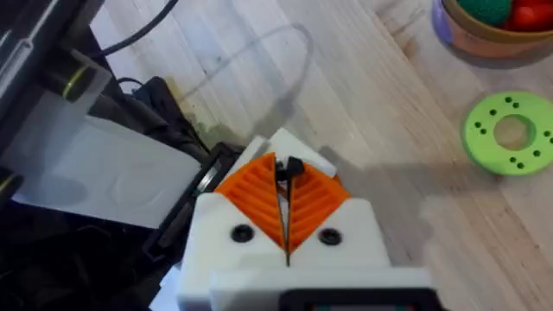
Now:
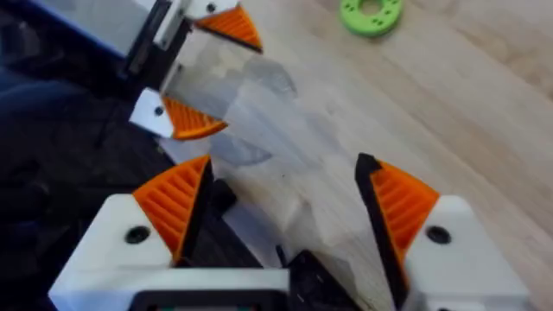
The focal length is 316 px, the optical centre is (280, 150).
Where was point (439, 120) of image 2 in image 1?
out of view
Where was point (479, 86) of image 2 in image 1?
out of view
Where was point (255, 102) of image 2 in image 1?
hidden
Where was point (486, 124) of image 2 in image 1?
out of view
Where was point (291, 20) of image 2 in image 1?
[385, 113]
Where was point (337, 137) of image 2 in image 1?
hidden
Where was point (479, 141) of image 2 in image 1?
out of view
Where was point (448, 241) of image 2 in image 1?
on the gripper
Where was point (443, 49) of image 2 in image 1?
out of view
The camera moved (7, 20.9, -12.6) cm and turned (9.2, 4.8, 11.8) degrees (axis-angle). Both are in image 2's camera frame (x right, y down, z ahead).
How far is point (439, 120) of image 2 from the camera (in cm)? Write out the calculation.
Match in image 1: out of view, so can't triangulate
Depth ≈ 44.6 cm
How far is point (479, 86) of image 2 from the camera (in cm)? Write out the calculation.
Match in image 1: out of view, so can't triangulate
Depth ≈ 44.1 cm
